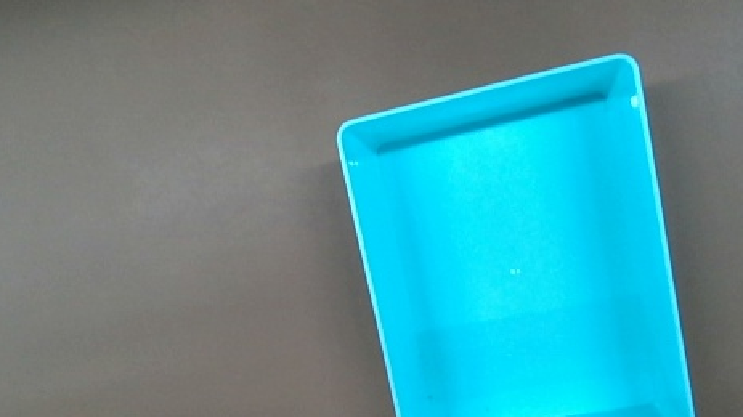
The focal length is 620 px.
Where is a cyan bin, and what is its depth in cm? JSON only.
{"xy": [525, 279], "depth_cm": 61.4}
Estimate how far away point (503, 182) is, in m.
0.604
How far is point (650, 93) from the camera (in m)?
0.569
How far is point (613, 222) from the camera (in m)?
0.590
